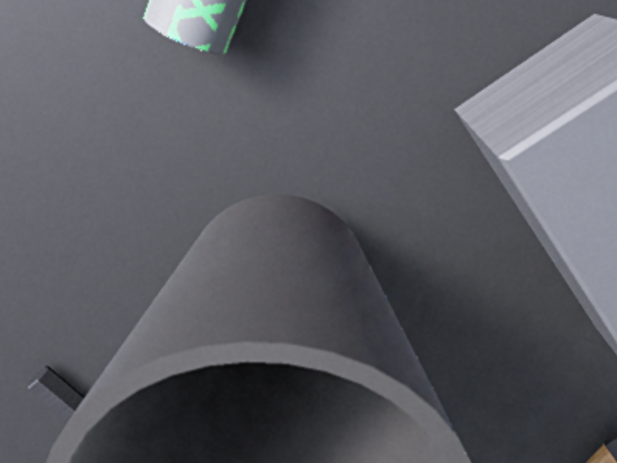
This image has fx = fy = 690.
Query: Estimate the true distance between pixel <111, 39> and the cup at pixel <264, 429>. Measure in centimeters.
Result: They're about 9.6cm apart.
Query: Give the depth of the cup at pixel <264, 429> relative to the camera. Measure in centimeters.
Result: 15.8cm, roughly.
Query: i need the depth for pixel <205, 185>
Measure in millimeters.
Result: Depth: 170mm.
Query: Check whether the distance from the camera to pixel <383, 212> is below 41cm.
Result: yes
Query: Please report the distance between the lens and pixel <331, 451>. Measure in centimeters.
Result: 14.9cm from the camera.
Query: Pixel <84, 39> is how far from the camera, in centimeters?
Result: 15.6cm from the camera.
